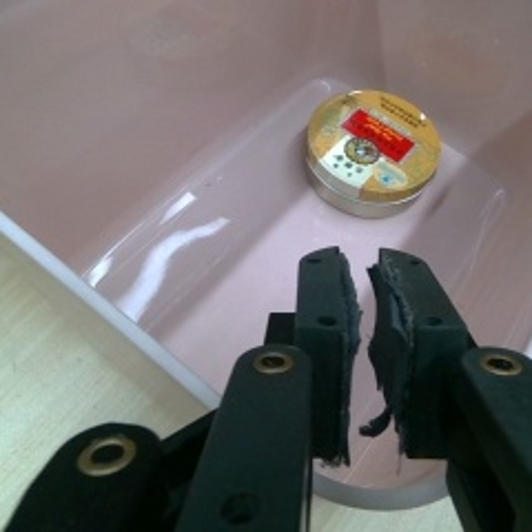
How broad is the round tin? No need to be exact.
about 7 cm

